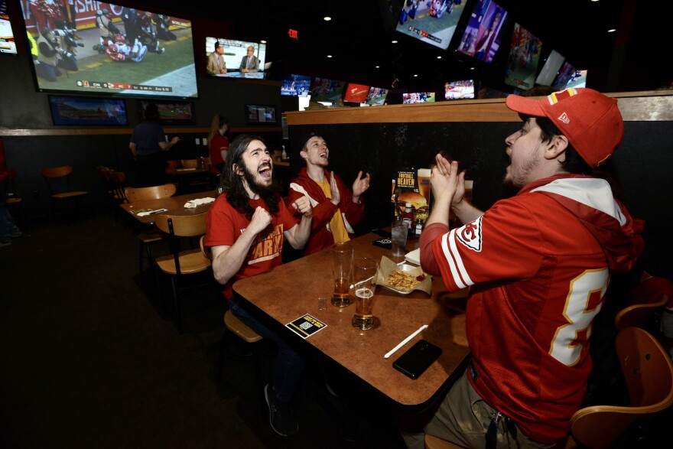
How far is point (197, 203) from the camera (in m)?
3.348
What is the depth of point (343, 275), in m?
1.317
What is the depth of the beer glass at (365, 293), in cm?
118.1
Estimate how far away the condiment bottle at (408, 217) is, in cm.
225.6
